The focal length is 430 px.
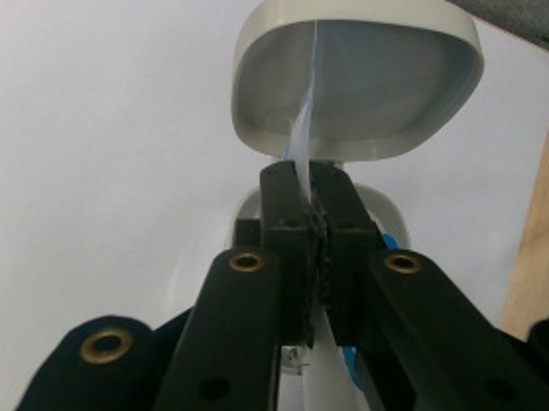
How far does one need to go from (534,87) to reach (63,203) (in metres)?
0.355

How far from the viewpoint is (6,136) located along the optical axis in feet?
0.880

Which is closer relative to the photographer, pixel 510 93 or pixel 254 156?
pixel 254 156

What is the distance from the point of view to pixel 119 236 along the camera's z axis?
25.9 centimetres

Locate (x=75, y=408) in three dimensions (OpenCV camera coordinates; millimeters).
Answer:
(-24, 24, 51)

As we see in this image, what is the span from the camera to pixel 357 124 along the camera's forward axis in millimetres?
161

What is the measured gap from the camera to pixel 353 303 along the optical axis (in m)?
0.089

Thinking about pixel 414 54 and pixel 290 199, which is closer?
pixel 290 199

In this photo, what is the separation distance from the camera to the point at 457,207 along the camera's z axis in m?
0.296

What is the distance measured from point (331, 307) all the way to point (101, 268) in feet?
0.650

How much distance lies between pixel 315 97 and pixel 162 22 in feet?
0.713

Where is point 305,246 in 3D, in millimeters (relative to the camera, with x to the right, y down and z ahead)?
(6, 9, 88)

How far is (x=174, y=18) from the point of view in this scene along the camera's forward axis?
0.313m

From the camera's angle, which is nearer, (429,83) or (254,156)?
(429,83)

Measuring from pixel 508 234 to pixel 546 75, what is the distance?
0.472ft

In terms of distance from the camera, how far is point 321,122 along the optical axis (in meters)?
0.158

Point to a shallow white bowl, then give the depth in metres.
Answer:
(357, 81), 0.138 metres

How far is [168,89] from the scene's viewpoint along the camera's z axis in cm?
29.4
